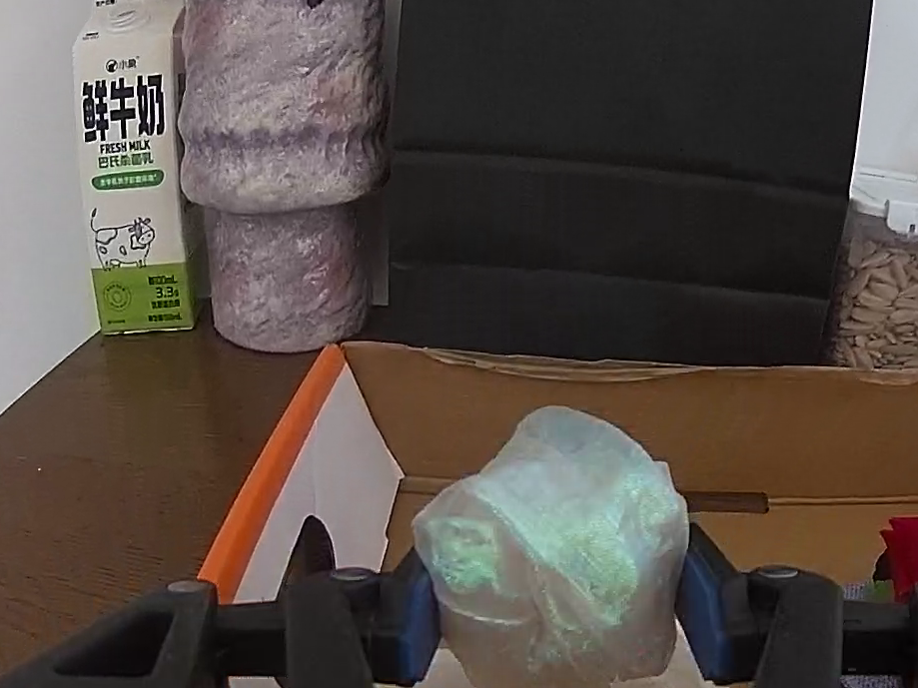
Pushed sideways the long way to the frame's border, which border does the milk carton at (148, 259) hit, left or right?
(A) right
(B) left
(A)
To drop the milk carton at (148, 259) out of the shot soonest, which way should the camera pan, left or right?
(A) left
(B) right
(B)
